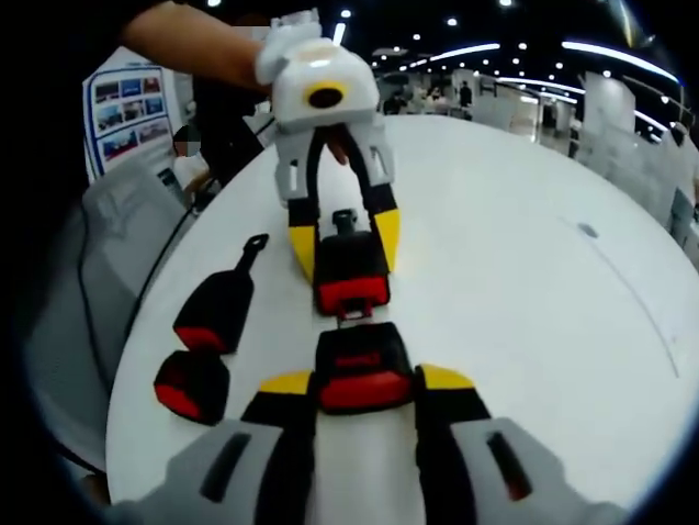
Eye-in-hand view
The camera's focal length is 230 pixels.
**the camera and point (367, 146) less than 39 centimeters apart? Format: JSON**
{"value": true}

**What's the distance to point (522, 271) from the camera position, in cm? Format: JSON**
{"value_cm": 16.6}

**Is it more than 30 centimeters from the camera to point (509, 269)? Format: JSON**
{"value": false}

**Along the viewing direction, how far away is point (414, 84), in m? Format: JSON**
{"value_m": 4.350}

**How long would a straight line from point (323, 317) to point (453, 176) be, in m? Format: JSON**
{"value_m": 0.325}

